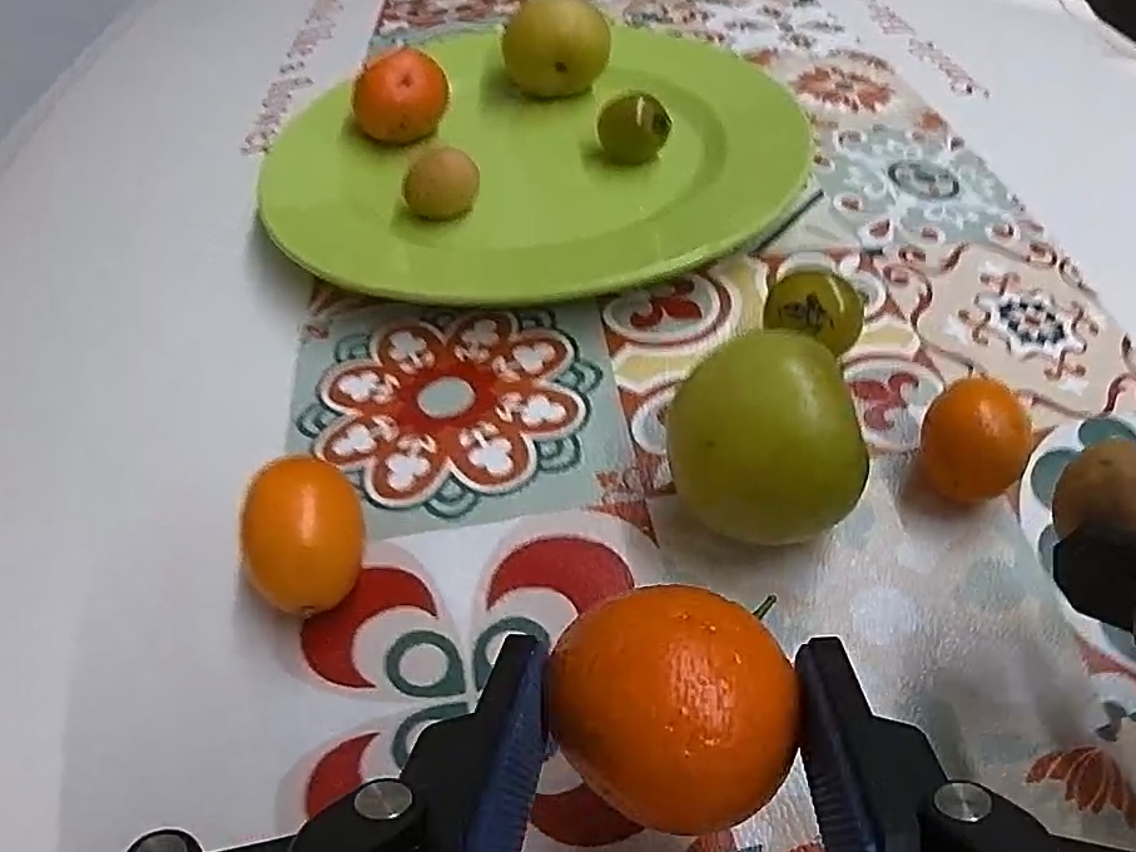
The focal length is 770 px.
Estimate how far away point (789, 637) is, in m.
0.177
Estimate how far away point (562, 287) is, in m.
0.218
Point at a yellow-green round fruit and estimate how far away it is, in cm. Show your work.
Position in the image: (815, 302)
Endpoints: (772, 288), (863, 326)
Span in pixels = sqrt((863 - 772)**2 + (326 - 288)**2) = 99 px
True span ~ 2.9 cm
Distance = focal length * true span / span in pixels = 770 * 2.9 / 99 = 22.6 cm
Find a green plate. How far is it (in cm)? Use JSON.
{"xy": [565, 223], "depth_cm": 26.2}
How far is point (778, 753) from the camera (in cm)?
10.6
